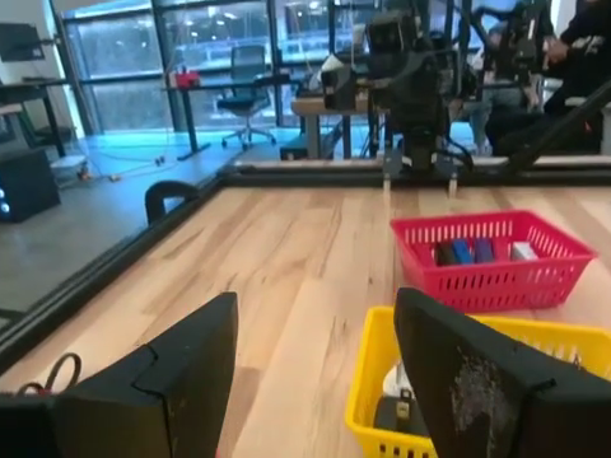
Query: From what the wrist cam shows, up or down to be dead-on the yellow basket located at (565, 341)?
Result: Direction: down.
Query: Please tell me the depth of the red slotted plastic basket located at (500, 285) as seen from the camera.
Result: Looks like 0.355 metres.
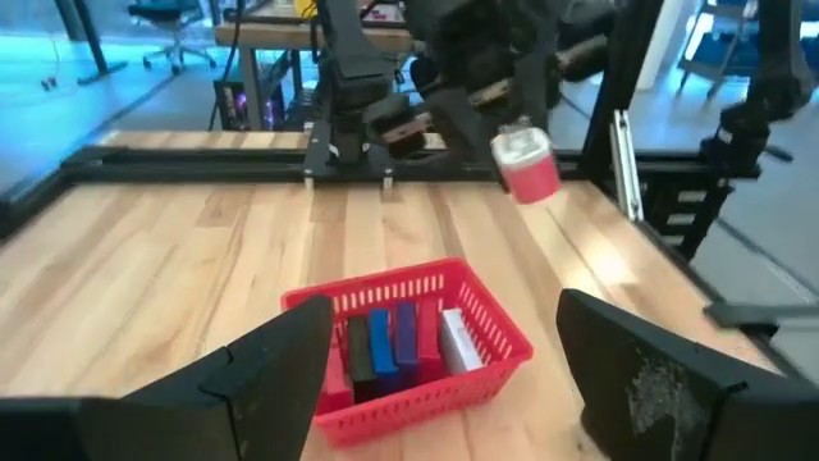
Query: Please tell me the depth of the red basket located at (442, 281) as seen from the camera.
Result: Looks like 0.356 metres.
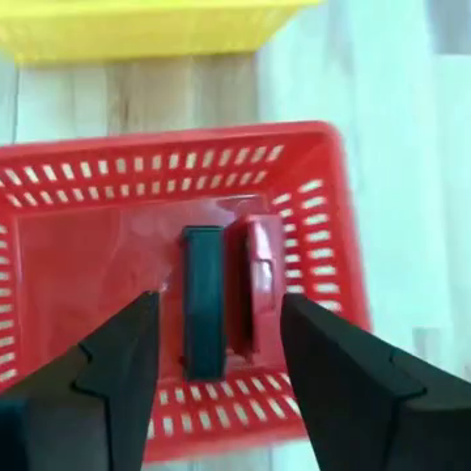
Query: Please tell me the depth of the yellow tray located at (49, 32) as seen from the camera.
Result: Looks like 0.172 metres.
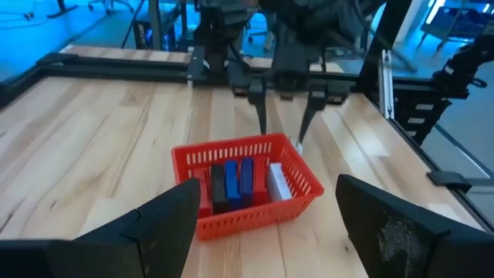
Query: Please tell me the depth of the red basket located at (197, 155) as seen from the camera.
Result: Looks like 0.316 metres.
